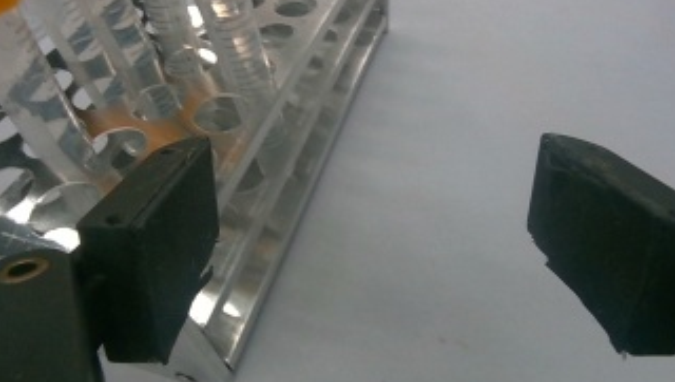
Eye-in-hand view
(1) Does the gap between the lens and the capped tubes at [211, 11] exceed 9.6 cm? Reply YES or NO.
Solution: YES.
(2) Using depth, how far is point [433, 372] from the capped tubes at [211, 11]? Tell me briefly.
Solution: Looks like 14.2 cm.
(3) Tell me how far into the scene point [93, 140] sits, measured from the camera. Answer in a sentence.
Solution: It's about 14.4 cm away.
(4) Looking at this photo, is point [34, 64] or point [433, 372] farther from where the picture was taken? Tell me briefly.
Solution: Probably point [433, 372].
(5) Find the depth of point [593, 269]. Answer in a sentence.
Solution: The camera is 8.5 cm from point [593, 269].
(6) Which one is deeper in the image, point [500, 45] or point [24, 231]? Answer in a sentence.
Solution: I'd go with point [500, 45].
